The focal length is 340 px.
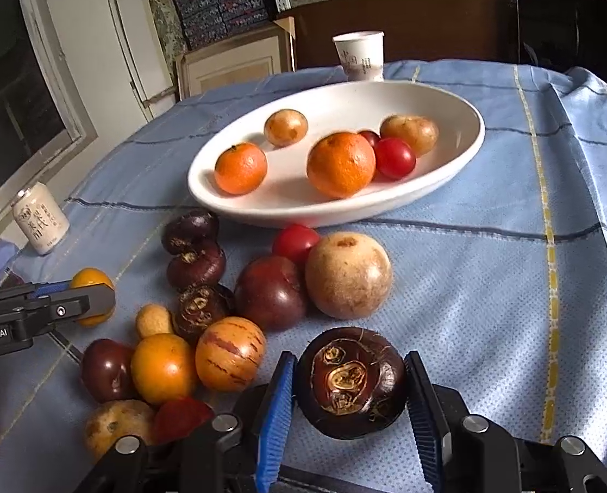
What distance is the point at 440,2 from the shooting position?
0.887 metres

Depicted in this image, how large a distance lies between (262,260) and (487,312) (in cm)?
11.9

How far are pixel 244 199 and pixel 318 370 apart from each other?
190 mm

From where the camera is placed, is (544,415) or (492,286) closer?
(544,415)

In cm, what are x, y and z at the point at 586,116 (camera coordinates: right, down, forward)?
(32.5, -16.8, 26.9)

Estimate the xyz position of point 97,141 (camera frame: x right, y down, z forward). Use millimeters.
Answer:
(-930, -481, 1238)

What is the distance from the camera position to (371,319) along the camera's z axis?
16.7 centimetres

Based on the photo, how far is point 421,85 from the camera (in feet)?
1.020

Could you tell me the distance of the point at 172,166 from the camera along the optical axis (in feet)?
1.335

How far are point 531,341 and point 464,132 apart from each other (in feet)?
0.598

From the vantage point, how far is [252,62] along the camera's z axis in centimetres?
127.5

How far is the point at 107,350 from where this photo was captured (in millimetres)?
155

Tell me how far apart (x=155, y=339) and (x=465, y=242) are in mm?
183

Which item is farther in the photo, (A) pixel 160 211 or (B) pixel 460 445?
(A) pixel 160 211

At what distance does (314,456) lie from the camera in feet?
0.397

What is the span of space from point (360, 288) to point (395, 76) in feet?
1.398

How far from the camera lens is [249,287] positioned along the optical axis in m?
0.163

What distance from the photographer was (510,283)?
15.6cm

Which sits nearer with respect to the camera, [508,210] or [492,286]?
[492,286]

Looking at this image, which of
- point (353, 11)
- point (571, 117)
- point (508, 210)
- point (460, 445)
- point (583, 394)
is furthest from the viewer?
point (353, 11)

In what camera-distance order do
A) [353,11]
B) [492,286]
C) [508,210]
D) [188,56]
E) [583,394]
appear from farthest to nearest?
[188,56], [353,11], [508,210], [492,286], [583,394]

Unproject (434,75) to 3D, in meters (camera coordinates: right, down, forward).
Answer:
(0.188, -0.267, 0.436)

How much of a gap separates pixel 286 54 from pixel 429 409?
140.2 cm
